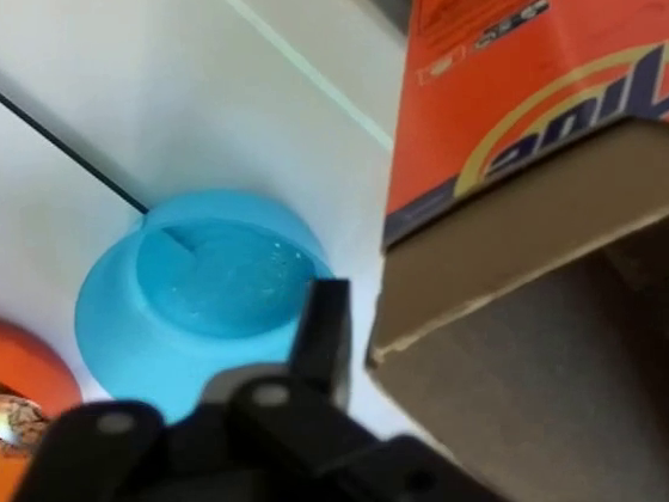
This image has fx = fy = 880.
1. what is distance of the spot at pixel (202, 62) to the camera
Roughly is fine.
0.38 m
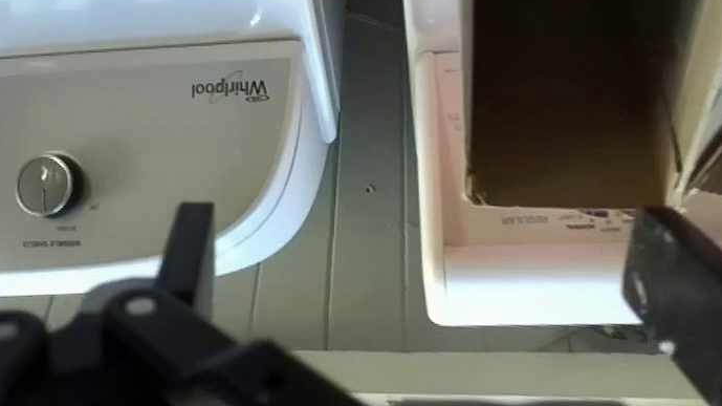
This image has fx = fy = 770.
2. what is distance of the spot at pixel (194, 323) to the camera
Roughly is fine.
0.11 m
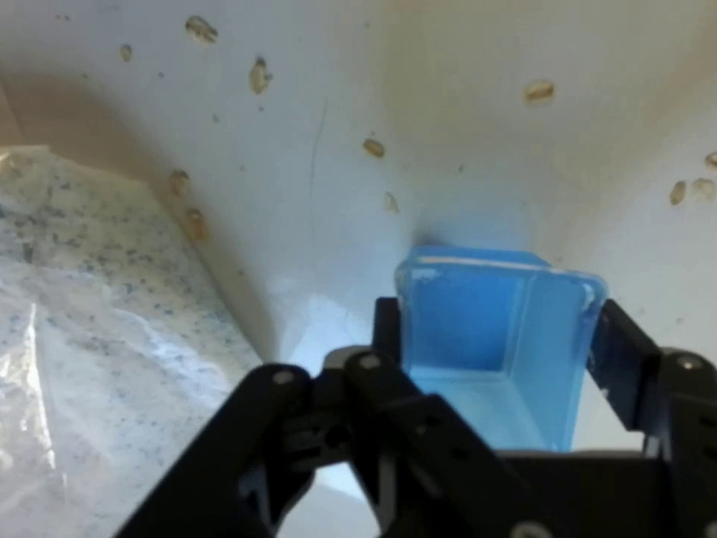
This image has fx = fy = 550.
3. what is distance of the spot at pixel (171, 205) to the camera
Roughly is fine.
0.19 m
